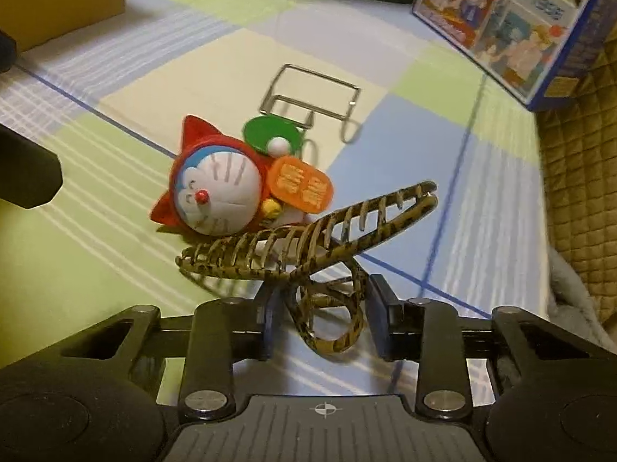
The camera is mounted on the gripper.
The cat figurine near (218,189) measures 0.04 metres across.
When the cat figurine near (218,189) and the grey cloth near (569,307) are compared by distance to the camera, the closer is the cat figurine.
